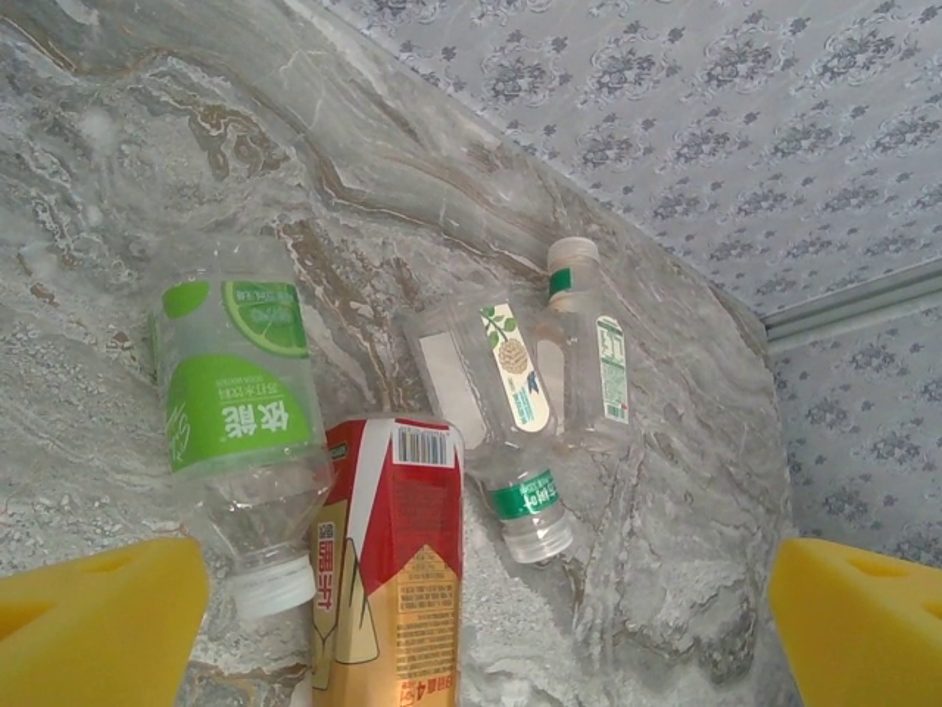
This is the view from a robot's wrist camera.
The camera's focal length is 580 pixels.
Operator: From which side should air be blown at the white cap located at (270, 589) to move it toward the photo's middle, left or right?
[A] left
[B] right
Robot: A
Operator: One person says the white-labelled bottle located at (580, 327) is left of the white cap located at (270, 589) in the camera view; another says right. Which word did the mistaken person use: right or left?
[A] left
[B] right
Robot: A
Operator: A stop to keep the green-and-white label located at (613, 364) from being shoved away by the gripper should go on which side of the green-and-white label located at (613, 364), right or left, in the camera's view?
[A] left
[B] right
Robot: B
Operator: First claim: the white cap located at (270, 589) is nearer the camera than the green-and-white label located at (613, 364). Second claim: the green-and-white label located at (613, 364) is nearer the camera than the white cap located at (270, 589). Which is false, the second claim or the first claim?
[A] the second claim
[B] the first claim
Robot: A
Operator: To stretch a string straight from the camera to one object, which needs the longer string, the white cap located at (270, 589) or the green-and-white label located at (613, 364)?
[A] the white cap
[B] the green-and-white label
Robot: B
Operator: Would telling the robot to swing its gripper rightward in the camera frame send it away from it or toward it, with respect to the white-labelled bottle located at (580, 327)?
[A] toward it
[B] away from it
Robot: A
